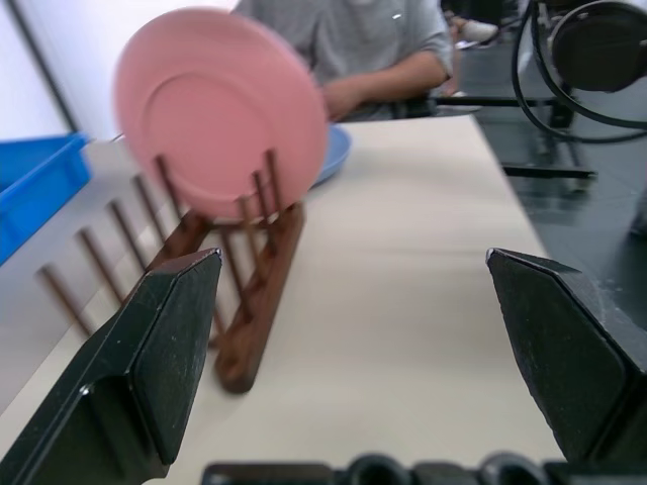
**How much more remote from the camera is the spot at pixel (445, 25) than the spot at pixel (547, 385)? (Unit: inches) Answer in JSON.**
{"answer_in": 31}

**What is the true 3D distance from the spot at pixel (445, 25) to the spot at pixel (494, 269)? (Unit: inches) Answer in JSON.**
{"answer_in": 37}

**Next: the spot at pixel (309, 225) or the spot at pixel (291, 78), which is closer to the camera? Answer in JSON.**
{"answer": "spot at pixel (291, 78)"}

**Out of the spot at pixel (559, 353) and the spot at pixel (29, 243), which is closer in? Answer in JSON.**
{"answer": "spot at pixel (559, 353)"}

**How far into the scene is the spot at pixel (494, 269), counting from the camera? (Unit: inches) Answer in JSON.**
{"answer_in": 4}

